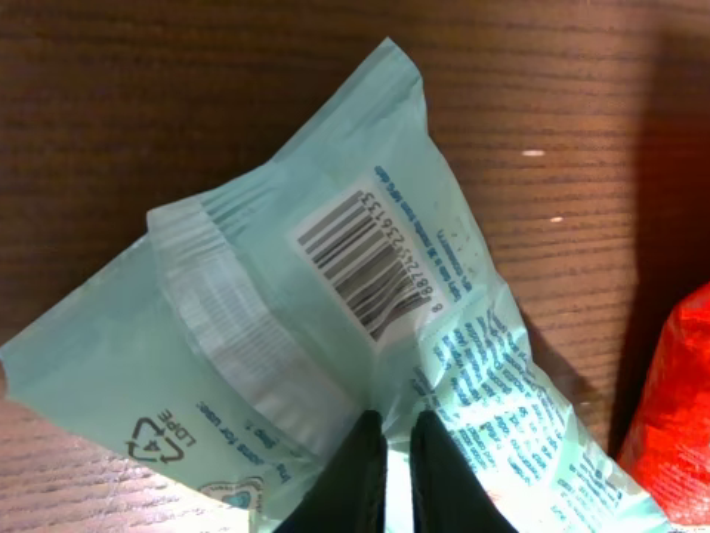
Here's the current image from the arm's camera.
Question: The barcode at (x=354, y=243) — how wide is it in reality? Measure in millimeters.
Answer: Approx. 18mm

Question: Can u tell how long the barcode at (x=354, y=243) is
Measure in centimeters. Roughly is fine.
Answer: Approx. 3cm

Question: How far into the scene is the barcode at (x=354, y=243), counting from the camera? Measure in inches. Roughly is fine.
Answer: Approx. 4in

